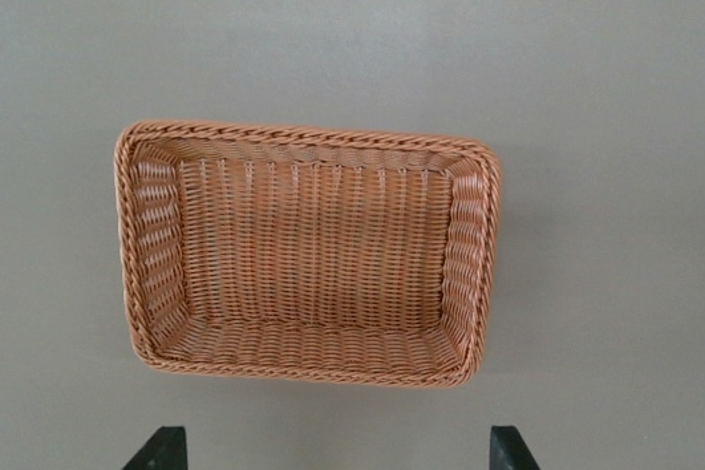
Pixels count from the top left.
Question: Side offset from my fingertips to the brown basket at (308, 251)?
Options: right: 5.5 cm | left: 5.5 cm
Answer: left: 5.5 cm

Question: The brown basket is how far from the camera?
Options: 25.4 cm | 52.9 cm
Answer: 52.9 cm

